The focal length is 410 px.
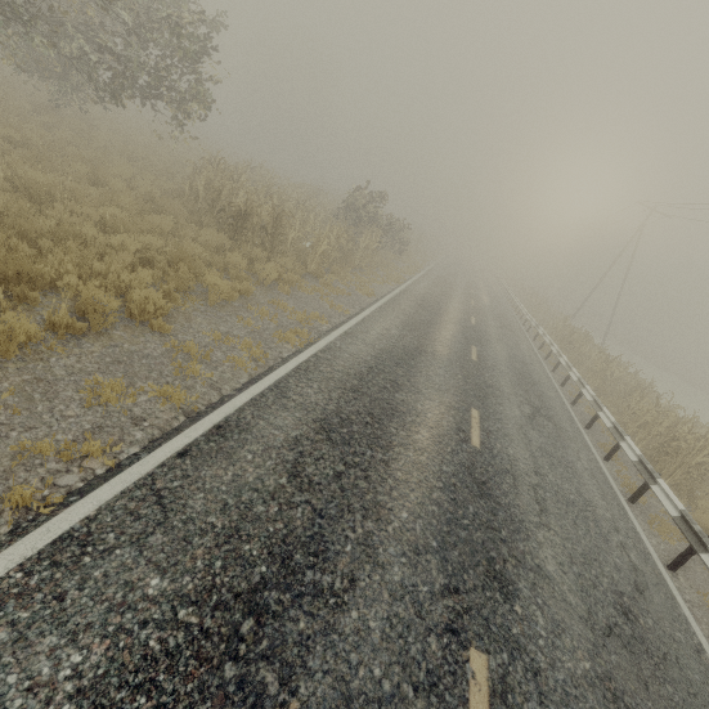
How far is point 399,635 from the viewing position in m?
3.46

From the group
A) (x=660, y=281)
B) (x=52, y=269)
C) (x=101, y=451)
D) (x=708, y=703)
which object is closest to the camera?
(x=101, y=451)

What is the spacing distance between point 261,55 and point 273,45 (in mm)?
2231

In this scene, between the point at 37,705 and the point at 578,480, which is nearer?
the point at 37,705

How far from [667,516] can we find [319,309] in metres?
9.91

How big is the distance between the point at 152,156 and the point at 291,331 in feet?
47.6

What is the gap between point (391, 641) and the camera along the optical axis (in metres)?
3.38

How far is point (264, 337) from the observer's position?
8287mm

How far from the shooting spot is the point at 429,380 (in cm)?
948

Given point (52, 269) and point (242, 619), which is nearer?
point (242, 619)

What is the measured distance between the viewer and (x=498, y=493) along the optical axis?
6.31 m

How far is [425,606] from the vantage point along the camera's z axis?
3.84 meters

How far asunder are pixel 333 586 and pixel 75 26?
18068 mm

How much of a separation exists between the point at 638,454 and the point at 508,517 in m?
5.38

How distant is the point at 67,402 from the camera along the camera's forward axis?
460 cm

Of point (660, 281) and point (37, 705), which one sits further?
point (660, 281)

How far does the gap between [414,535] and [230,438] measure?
8.07 ft

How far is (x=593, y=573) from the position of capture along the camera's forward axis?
558 centimetres

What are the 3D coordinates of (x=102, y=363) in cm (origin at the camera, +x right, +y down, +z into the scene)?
(-329, 13, 544)

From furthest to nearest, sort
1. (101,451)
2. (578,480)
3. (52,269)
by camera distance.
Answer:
(578,480)
(52,269)
(101,451)

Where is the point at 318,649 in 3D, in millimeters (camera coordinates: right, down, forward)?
(-277, 2287, 3080)

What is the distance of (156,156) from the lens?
66.1ft

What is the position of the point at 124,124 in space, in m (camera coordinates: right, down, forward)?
(-13.58, -13.52, 25.30)
